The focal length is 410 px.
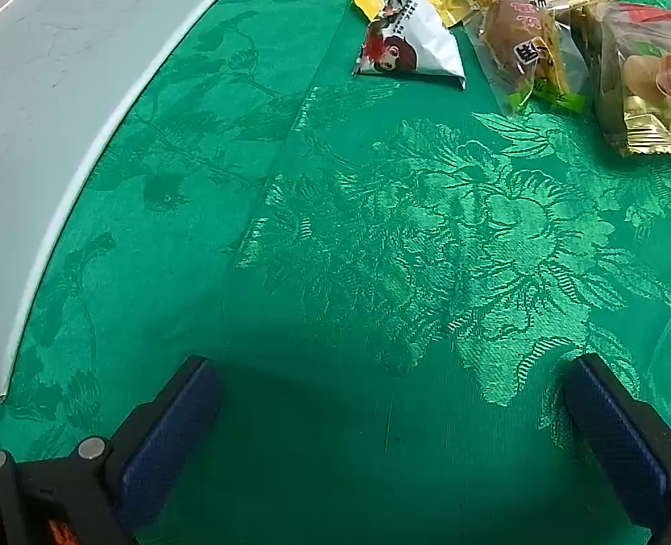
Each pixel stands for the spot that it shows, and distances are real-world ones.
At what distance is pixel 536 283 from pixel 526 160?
2.18 inches

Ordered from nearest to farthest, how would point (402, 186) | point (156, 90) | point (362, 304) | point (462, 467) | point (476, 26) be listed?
point (462, 467) → point (362, 304) → point (402, 186) → point (476, 26) → point (156, 90)

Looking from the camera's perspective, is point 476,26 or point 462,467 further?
point 476,26

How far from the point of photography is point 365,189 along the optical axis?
0.15 metres

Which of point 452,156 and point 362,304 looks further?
point 452,156

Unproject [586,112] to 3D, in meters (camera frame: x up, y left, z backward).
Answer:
(0.074, -0.116, -0.153)

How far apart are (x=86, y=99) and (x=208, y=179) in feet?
0.28

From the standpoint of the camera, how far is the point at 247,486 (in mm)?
101

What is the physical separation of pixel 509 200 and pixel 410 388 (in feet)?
0.25

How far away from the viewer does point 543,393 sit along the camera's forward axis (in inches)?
4.03

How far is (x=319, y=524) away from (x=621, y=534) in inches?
3.37

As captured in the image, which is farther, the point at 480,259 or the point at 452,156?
the point at 452,156

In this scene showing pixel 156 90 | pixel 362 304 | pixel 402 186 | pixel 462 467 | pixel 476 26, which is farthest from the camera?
pixel 156 90

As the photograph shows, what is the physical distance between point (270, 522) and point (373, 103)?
0.545ft

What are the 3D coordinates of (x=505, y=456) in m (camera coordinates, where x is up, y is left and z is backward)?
(-0.051, -0.044, -0.096)

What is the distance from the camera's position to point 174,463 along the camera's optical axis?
0.276 feet

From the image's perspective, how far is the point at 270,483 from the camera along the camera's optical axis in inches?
3.99

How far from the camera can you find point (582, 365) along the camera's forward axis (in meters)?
0.09

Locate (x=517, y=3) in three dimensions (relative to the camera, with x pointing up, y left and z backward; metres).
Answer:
(0.135, -0.088, -0.156)

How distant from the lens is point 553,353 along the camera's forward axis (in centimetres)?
10.7

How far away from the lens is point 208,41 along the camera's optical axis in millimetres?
226

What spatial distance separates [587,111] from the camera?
0.15 m

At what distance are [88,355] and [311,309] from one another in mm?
86
